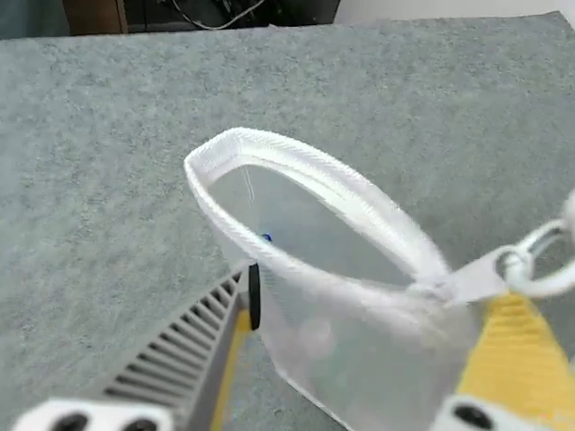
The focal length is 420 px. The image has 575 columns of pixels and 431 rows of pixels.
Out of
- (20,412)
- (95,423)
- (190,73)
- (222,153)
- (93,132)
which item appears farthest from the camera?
(190,73)

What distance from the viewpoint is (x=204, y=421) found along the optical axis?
0.275 feet

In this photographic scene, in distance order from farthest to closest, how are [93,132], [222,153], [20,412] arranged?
[93,132]
[20,412]
[222,153]

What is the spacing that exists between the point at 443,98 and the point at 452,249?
0.160 m

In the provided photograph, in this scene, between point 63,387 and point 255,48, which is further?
point 255,48

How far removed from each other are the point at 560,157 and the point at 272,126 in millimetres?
285

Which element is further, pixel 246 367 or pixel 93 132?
pixel 93 132

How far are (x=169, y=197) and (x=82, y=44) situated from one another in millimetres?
170

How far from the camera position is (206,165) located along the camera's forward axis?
156 mm

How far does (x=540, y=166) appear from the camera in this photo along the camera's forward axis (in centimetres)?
41.0

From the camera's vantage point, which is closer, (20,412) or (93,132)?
(20,412)

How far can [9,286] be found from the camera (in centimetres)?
28.3

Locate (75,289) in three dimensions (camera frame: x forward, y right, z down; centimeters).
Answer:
(29.0, -14.7, 5.1)

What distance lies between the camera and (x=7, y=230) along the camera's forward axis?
0.975 ft

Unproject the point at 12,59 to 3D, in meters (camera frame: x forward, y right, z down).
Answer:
(0.352, -0.234, -0.133)

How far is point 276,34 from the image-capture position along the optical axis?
416 mm

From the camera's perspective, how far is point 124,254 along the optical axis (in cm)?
30.5

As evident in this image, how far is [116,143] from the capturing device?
0.339 meters

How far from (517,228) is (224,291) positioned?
13.53 inches

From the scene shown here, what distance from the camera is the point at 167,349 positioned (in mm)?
91

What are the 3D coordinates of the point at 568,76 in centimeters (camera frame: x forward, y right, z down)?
(47.0, 30.9, -15.4)

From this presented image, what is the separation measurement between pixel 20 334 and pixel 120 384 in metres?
0.244

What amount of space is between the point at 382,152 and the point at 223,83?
15.7 cm
